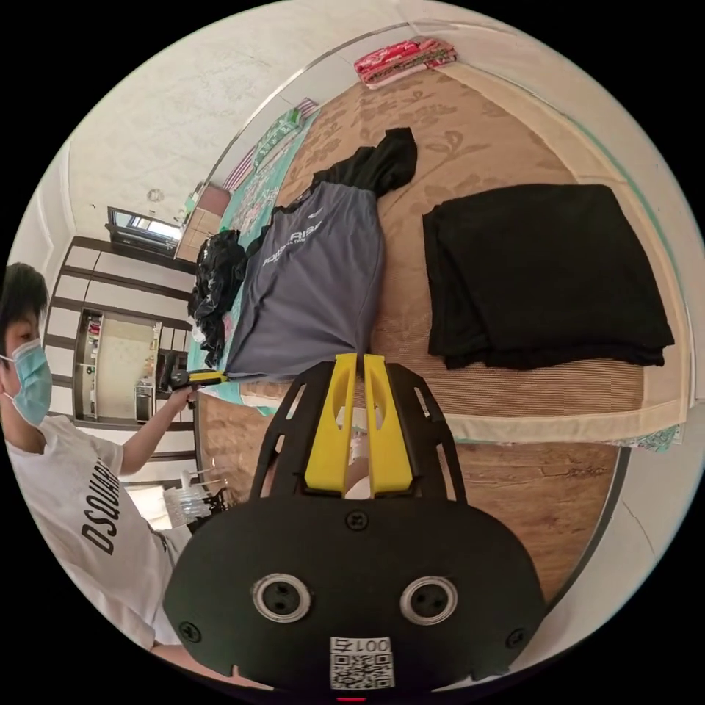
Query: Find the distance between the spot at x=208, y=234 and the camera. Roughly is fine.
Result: Roughly 226 centimetres
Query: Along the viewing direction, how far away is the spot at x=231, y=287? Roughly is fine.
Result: Roughly 84 centimetres
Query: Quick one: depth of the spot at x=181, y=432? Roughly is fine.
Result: Roughly 346 centimetres
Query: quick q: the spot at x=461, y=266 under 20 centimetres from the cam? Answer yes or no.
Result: No
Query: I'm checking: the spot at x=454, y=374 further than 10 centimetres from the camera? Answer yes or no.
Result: Yes
